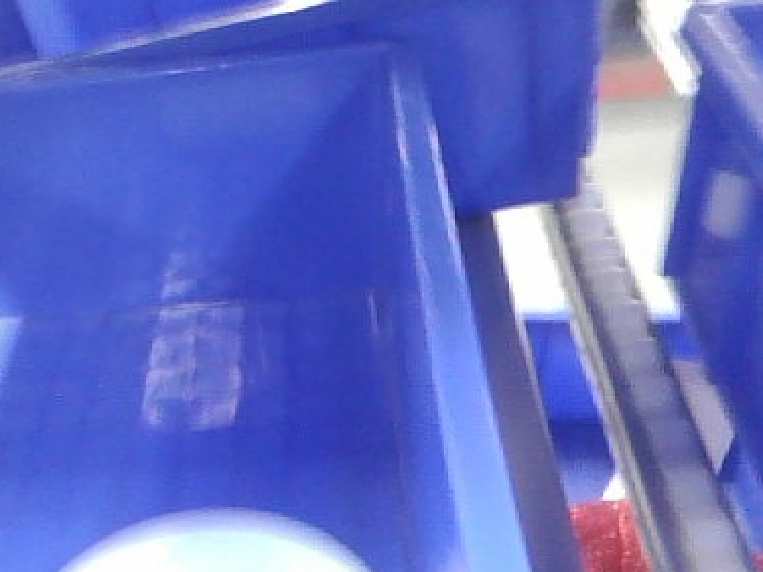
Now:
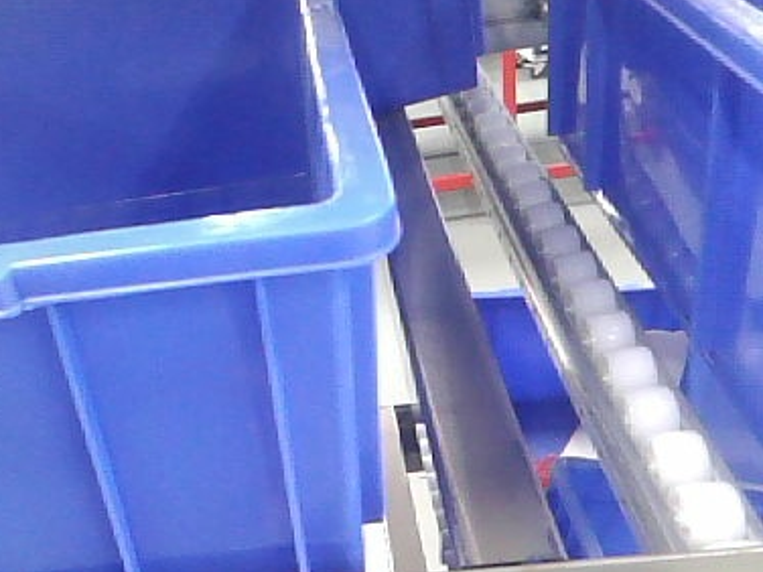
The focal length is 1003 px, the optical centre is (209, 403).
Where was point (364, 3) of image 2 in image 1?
[459, 105]
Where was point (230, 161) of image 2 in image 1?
[295, 274]
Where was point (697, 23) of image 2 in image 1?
out of view
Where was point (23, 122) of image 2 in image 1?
[65, 223]
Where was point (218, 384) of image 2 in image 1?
out of view
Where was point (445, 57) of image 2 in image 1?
[545, 162]
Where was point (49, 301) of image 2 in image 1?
out of view
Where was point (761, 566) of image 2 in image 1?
out of view
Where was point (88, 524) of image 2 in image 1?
out of view
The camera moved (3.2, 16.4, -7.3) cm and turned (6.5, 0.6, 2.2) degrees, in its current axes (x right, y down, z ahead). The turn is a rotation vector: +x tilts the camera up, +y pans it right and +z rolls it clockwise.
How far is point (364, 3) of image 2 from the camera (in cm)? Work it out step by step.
Match in image 1: (459, 105)
Lens distortion: small
With the camera's turn undone = (459, 105) rotated by (-6.5, -0.6, -2.2) degrees = (432, 217)
Shift in y = 217 - 3 = 214 px
Pixels from centre = 217 - 403 = -186 px
Depth = (focal length × move down - pixels from centre × move ahead) / shift = (1003 × 16.4 - (-186) × (-7.3)) / 214 = (16449.2 - 1357.8) / 214 = 15091.4 / 214 = 70.5 cm
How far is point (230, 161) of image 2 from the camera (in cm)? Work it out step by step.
Match in image 1: (295, 274)
Lens distortion: small
With the camera's turn undone = (295, 274) rotated by (-6.5, -0.6, -2.2) degrees = (281, 386)
Shift in y = 386 - 161 = 225 px
Pixels from centre = 386 - 403 = -17 px
Depth = (focal length × move down - pixels from centre × move ahead) / shift = (1003 × 16.4 - (-17) × (-7.3)) / 225 = (16449.2 - 124.1) / 225 = 16325.1 / 225 = 72.6 cm
